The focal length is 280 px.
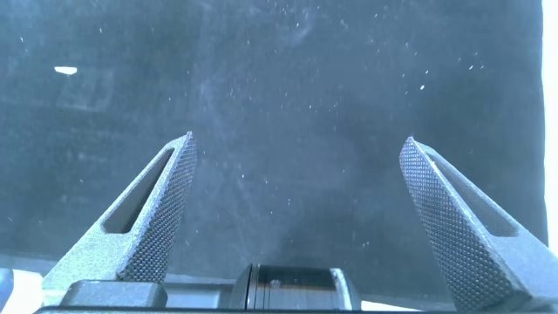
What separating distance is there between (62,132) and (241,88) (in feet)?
0.615

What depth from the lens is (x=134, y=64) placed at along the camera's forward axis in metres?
0.293

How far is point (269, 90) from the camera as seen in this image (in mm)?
287

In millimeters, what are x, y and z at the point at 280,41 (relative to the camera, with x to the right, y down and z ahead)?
(3, -123, 293)

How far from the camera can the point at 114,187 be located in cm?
27.6

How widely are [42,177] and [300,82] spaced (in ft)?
0.901

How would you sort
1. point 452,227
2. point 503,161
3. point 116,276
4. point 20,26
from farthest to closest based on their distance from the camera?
point 20,26 > point 503,161 > point 452,227 > point 116,276

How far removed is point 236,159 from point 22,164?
21.6 centimetres

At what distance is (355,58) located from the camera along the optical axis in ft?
0.948

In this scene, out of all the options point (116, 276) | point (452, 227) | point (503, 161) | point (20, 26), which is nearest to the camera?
point (116, 276)

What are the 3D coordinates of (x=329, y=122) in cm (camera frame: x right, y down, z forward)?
(5.1, -3.7, 28.1)

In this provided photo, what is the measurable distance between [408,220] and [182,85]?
0.259 metres

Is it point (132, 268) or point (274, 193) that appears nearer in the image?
point (132, 268)

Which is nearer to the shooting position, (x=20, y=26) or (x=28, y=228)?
(x=28, y=228)

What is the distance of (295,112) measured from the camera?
0.930 feet

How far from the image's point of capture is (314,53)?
0.954ft

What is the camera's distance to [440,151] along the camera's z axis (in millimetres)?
275

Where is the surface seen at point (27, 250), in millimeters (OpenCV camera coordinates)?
(-240, 87, 270)

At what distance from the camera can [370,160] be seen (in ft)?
0.905

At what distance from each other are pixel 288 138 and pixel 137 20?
0.204 metres

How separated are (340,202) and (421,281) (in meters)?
0.103

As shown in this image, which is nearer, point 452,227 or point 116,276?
point 116,276

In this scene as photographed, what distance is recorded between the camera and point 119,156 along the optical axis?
0.920 ft
